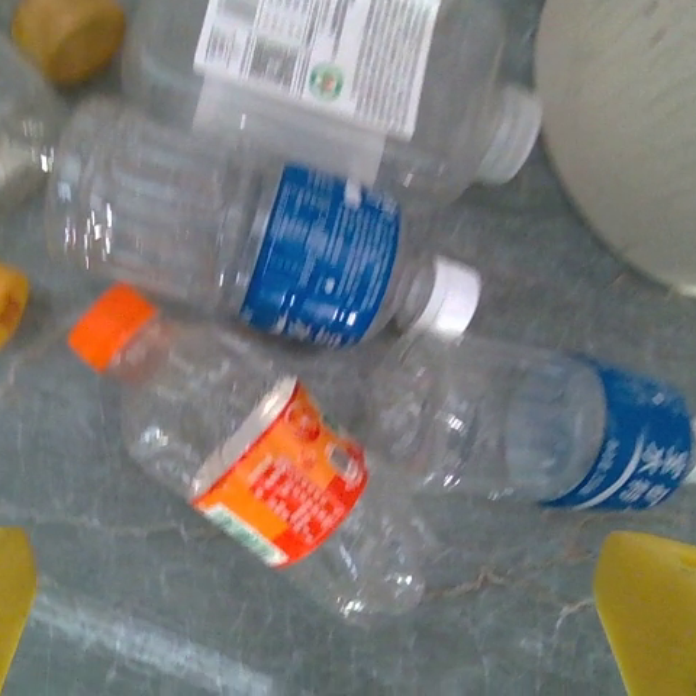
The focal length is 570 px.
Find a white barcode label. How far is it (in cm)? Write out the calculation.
Location: (342, 58)
Edge pixels: (203, 26), (425, 70)
Apparent size = √((425 − 203)² + (70 − 26)²) = 226 px
Physical size ≈ 8.5 cm
Depth = focal length × physical size ÷ apparent size = 570 × 8.5 ÷ 226 = 21.4 cm
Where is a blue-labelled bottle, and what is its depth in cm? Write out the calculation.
Location: (300, 253)
Edge pixels: (54, 171), (473, 314)
Apparent size = √((473 − 54)² + (314 − 171)²) = 443 px
Physical size ≈ 15.8 cm
Depth = focal length × physical size ÷ apparent size = 570 × 15.8 ÷ 443 = 20.3 cm
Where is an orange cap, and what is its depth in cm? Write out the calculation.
Location: (121, 312)
Edge pixels: (80, 357), (139, 293)
Apparent size = √((139 − 80)² + (357 − 293)²) = 87 px
Physical size ≈ 3.0 cm
Depth = focal length × physical size ÷ apparent size = 570 × 3.0 ÷ 87 = 19.7 cm
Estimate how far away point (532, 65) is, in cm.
29.0
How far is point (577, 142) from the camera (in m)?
0.276
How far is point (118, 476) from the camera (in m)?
0.233
